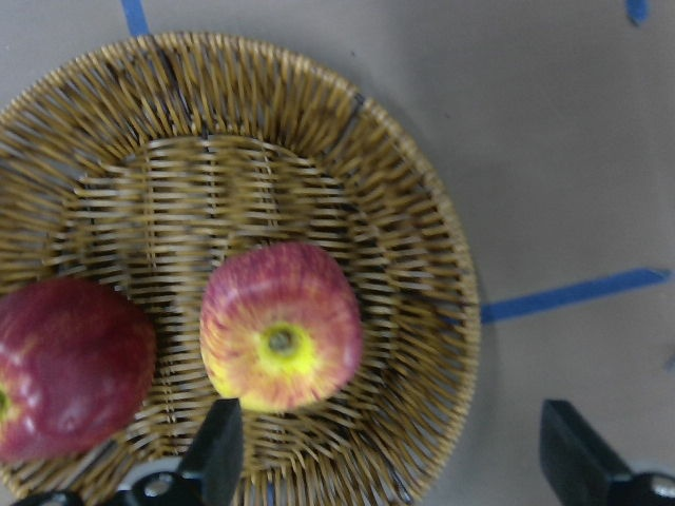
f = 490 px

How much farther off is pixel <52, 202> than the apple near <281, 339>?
~52 millimeters
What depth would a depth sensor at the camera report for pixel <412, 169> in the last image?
~220 millimeters
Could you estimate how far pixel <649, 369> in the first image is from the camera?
~263 millimeters
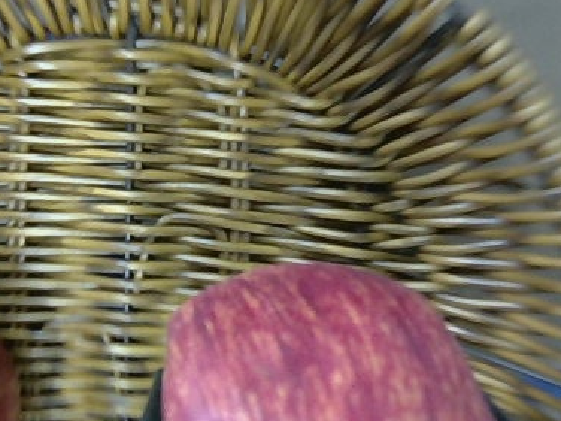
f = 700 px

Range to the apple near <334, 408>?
~108 millimeters
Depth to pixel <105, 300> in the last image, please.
~215 millimeters
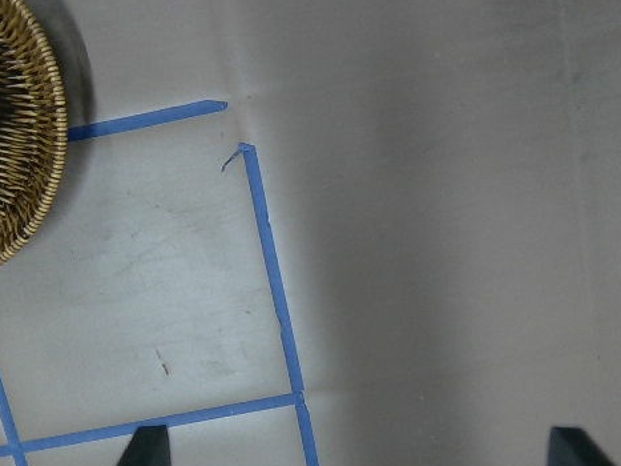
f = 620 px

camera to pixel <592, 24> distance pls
~437 millimeters
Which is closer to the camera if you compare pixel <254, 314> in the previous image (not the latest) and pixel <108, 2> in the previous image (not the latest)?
Pixel <254, 314> in the previous image (not the latest)
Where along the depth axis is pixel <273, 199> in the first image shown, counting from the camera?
~258 millimeters
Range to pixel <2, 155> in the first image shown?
~234 millimeters
